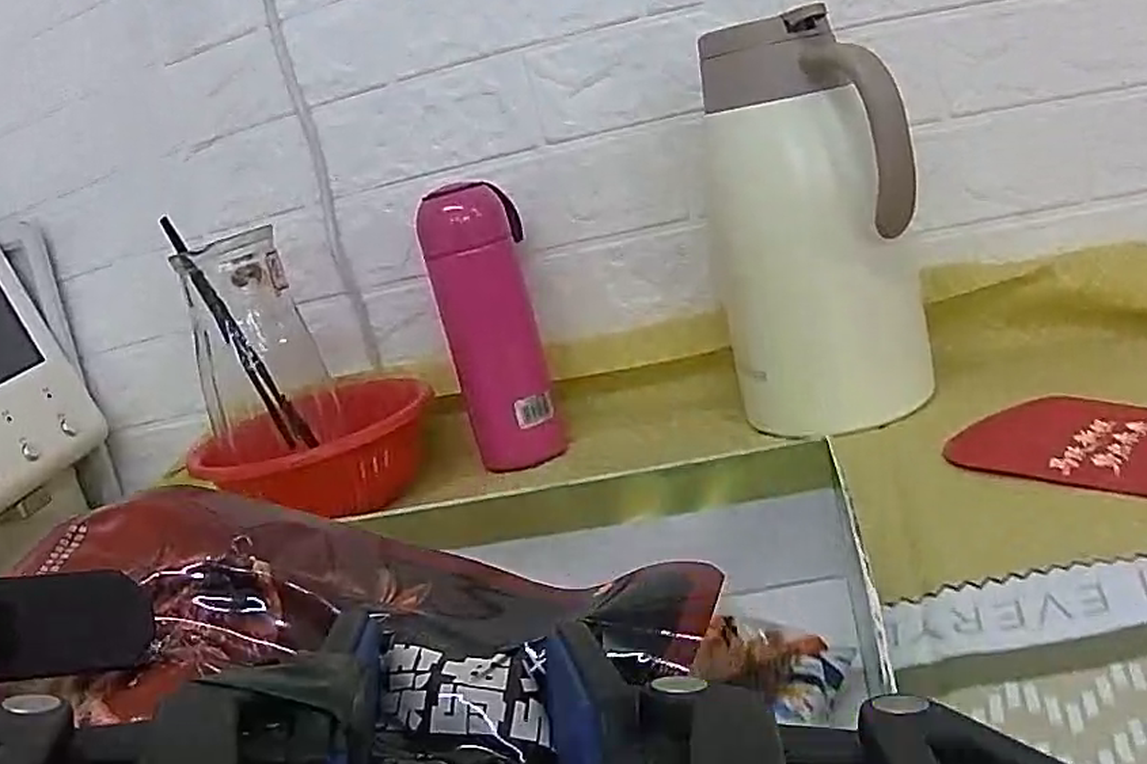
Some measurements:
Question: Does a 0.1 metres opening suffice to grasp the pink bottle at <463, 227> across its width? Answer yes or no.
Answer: Yes.

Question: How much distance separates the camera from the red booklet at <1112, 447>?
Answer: 0.455 metres.

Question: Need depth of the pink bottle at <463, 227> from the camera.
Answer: 0.682 metres.

